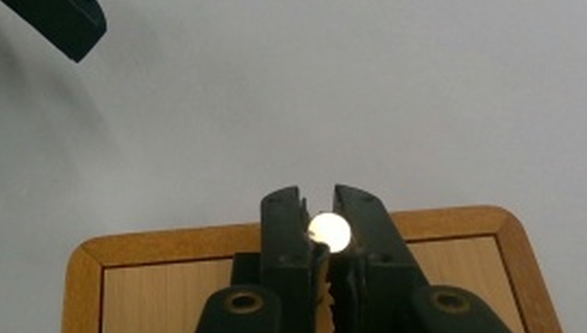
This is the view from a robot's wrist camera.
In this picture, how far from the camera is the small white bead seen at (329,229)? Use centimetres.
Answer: Roughly 8.7 cm.
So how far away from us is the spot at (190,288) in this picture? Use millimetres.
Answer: Roughly 93 mm.
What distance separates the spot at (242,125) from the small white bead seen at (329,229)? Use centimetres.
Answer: Roughly 11.2 cm.
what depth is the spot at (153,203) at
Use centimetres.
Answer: Roughly 16.7 cm.
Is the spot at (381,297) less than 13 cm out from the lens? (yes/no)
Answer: Yes.
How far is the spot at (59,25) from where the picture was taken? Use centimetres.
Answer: Roughly 15.8 cm.
